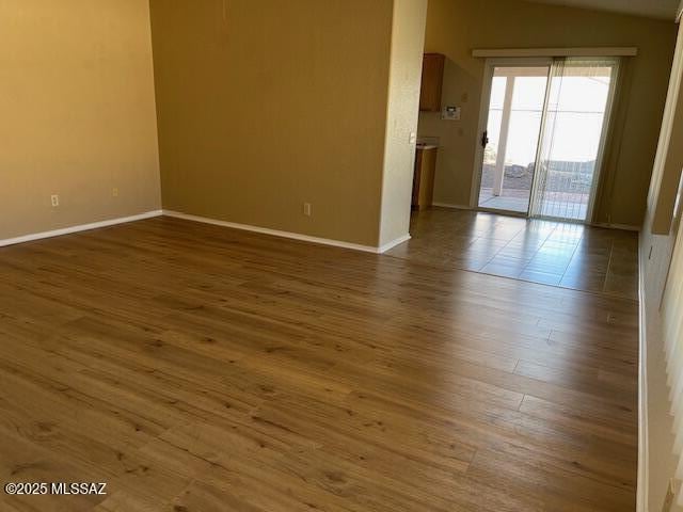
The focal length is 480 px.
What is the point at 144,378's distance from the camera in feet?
8.02

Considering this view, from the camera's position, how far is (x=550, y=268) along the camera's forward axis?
4.64m

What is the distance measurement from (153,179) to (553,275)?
486 cm

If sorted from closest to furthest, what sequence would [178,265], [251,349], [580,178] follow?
[251,349] < [178,265] < [580,178]

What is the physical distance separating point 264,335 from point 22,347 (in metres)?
1.35

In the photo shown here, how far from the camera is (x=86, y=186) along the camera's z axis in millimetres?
5332

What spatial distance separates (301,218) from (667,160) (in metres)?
3.42

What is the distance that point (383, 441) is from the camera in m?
2.04

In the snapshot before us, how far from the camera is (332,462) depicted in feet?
6.23

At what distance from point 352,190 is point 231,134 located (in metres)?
1.70

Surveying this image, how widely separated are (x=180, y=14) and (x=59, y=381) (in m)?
4.65

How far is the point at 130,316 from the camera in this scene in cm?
318

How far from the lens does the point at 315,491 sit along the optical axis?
1.75m

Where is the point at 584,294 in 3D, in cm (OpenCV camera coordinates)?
(202, 32, 396)

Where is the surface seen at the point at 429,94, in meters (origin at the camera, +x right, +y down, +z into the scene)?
(1.37, -2.52, 7.42)

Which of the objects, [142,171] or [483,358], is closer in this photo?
[483,358]

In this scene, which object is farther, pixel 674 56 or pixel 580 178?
pixel 580 178

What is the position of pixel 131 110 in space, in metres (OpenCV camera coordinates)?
(-2.51, -1.74, 5.70)

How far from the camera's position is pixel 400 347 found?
2.92 m

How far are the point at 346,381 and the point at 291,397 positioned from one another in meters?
0.32

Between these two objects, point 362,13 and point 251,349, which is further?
point 362,13

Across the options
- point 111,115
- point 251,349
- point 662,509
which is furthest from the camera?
point 111,115

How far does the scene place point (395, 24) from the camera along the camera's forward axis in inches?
173
